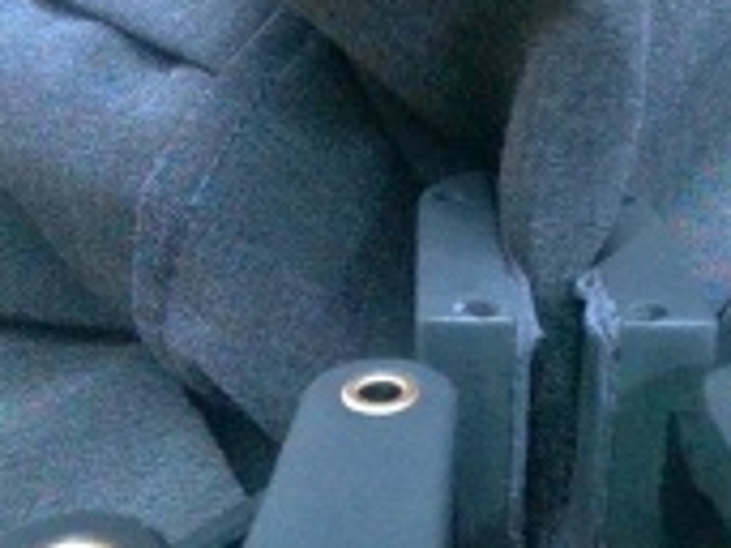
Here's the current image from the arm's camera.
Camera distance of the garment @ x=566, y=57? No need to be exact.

Approximately 9cm

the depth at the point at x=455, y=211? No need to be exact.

Approximately 10cm

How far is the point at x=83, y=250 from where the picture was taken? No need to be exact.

Approximately 11cm

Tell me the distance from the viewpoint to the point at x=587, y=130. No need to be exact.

Approximately 9cm

